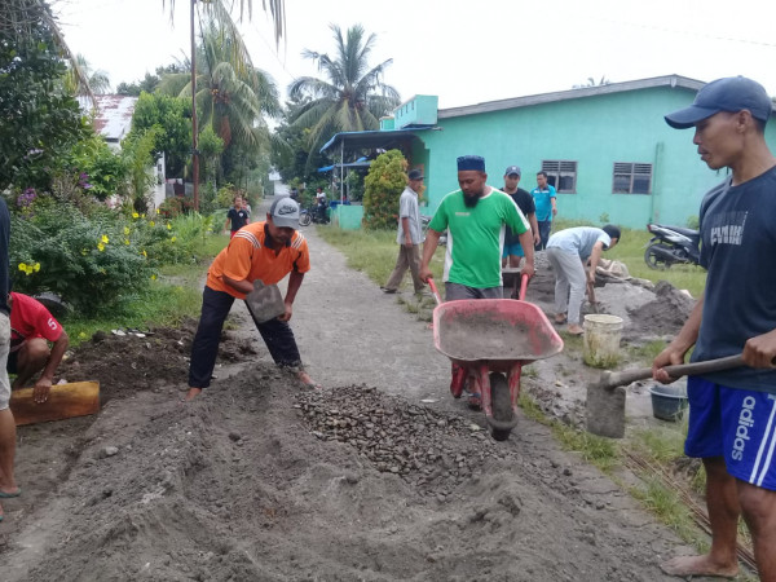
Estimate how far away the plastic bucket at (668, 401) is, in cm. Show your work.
Edges: (672, 383), (672, 422)
Real size ≈ 29.7 cm
Size in the image = 422 - 383 = 39 px
Focal length ≈ 660 px
Depth = focal length × real size / size in the image = 660 × 29.7 / 39 = 502.6 cm
